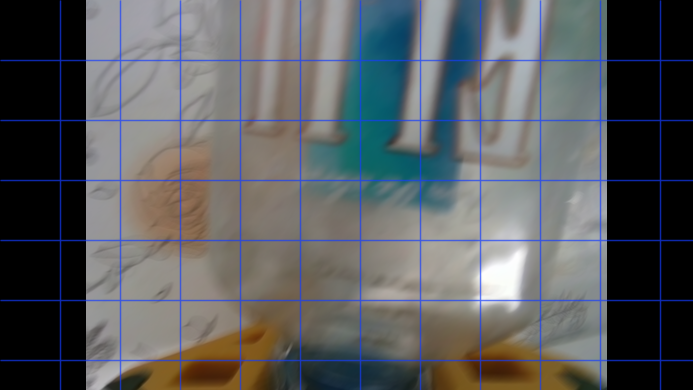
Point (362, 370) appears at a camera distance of 6.1 cm.
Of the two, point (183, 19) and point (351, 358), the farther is point (183, 19).
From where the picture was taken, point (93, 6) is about 7.7 cm away.
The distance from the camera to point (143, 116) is 8.4 cm.
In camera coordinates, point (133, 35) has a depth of 8.0 cm.
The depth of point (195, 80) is 8.5 cm.
